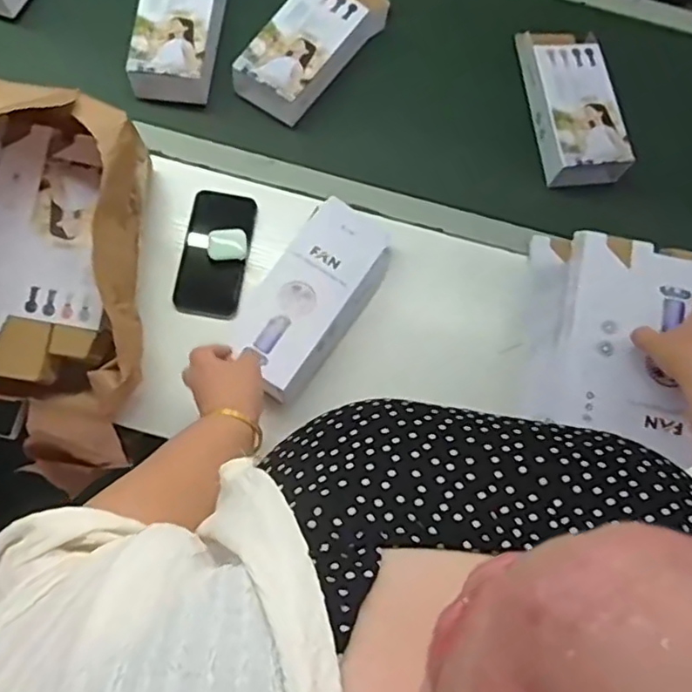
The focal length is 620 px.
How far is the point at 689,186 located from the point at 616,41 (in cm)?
28.4

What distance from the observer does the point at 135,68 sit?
76.2cm

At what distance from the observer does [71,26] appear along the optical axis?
0.812 meters

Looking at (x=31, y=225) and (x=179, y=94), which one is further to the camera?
(x=179, y=94)

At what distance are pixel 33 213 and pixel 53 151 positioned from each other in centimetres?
7.6

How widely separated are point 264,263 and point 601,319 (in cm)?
38.7

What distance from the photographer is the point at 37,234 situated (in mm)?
668

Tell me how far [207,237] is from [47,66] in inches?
12.78

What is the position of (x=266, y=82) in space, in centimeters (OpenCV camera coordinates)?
(-10.2, -33.3, 78.2)

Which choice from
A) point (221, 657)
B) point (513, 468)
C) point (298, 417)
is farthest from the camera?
point (298, 417)

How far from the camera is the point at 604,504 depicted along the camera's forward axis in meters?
0.336

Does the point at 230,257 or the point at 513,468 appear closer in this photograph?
the point at 513,468

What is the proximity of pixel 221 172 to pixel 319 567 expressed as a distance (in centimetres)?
63.0

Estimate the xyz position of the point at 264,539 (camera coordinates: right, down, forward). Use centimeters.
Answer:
(-3.9, 9.1, 29.0)

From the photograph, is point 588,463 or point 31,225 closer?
point 588,463

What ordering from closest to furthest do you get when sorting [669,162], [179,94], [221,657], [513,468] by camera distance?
1. [221,657]
2. [513,468]
3. [179,94]
4. [669,162]

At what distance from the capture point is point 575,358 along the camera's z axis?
69.1cm

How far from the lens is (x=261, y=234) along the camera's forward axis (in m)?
0.775

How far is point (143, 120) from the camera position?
0.809 m

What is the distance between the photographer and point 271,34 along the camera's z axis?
80.2 cm

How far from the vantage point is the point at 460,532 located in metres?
0.309

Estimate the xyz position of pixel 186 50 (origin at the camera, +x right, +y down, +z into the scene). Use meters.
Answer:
(-0.202, -0.375, 0.778)

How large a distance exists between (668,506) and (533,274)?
0.520 metres
